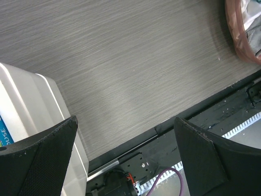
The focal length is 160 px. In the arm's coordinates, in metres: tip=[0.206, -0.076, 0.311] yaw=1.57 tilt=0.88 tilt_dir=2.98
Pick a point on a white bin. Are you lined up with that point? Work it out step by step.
White bin: at (36, 106)
Where the gripper would land if lowered vertically: (107, 104)
Gap right in the picture ≈ -0.115 m
Gap up in the picture ≈ 0.007 m
Picture right, in the arm's axes = (cos(yaw), sin(yaw)) = (cos(1.57), sin(1.57)) = (0.001, 1.000)
Picture up, in the arm's axes = (-sin(yaw), cos(yaw)) = (-1.000, 0.001)
Move = gap right × picture right + gap up × picture up = -0.115 × (0.001, 1.000) + 0.007 × (-1.000, 0.001) = (-0.007, -0.115) m
New position = tip + move = (0.206, -0.076) + (-0.007, -0.115) = (0.199, -0.191) m
Length of the move = √((-0.007)² + (-0.115)²) = 0.115 m
Lined up (within 0.02 m)? 0.115 ≥ 0.02, so no
